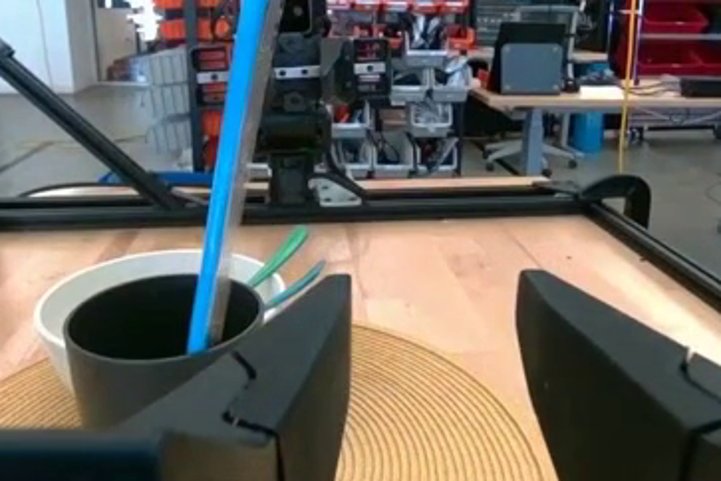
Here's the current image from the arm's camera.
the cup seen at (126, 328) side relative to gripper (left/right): left
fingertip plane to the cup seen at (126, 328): 13.8 cm
